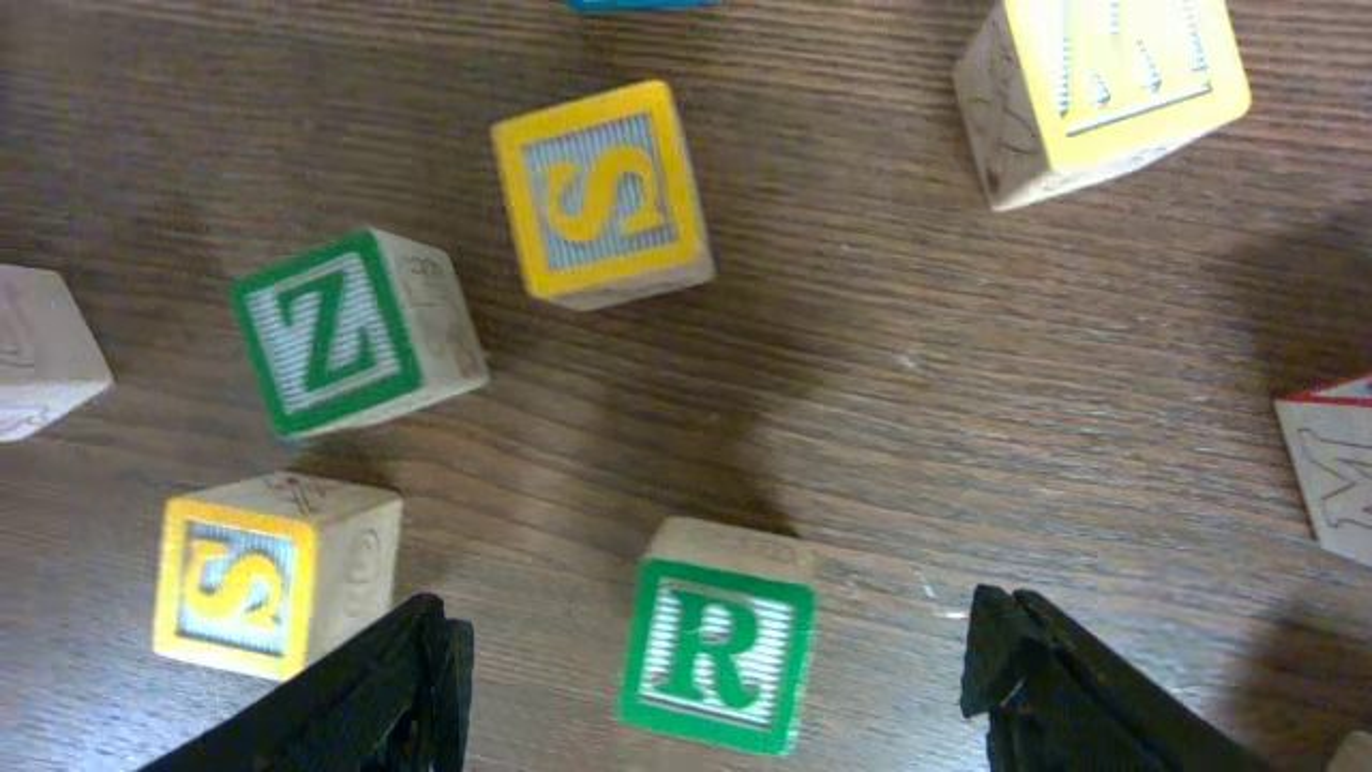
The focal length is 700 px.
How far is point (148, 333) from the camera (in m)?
0.167
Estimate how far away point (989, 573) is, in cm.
14.6
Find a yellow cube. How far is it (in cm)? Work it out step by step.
Pixel: (607, 224)
Edges: (511, 220), (693, 178)
Apparent span = √((693 − 511)² + (220 − 178)²) = 187 px
True span ≈ 3.2 cm
Distance = focal length × true span ÷ apparent span = 700 × 3.2 ÷ 187 = 12.0 cm
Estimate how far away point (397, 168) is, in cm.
15.9
